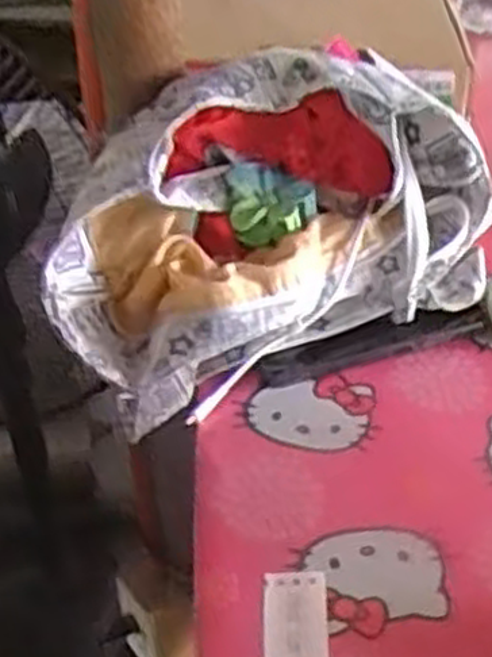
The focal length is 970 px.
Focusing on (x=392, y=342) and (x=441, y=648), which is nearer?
(x=441, y=648)

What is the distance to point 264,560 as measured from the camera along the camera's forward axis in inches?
20.56

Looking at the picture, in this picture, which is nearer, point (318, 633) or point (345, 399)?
point (318, 633)

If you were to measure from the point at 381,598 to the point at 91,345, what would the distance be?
0.247 meters

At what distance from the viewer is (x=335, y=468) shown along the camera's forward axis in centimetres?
58.1

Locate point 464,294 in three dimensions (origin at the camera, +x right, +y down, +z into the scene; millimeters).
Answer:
(153, -25, 682)

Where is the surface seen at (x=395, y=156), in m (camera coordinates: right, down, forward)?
(0.096, -0.108, 0.640)

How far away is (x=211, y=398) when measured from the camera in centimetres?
62.8

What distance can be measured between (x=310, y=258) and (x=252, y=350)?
2.80 inches

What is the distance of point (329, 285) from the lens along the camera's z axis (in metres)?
0.655

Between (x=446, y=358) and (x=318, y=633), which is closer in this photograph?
(x=318, y=633)

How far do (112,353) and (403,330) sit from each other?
194 millimetres

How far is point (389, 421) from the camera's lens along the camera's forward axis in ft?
2.019

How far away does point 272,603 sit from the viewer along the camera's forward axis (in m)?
0.497

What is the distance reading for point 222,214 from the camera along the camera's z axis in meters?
0.672

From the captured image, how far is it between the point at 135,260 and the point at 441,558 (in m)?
0.295

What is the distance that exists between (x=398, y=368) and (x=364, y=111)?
16.5 cm

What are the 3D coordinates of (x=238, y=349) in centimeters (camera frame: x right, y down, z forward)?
(-0.4, 1.4, 63.5)

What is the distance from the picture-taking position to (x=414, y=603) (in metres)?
0.492

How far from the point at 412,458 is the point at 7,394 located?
86.0cm

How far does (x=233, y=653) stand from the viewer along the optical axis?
0.472 meters
